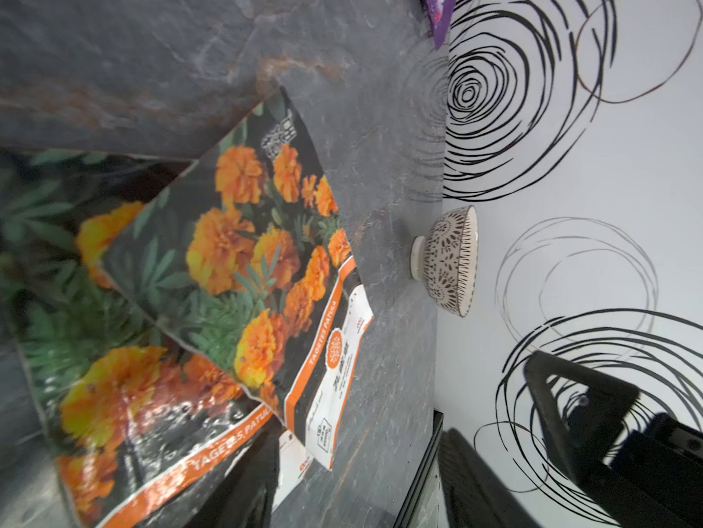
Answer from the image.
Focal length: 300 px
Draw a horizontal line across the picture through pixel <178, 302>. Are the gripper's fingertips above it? no
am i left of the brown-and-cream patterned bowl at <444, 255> yes
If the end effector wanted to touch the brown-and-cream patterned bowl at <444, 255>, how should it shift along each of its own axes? right 83 millimeters; down 31 millimeters; forward 195 millimeters
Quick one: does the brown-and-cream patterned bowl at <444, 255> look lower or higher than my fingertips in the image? higher
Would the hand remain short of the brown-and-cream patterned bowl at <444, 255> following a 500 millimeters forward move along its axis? no
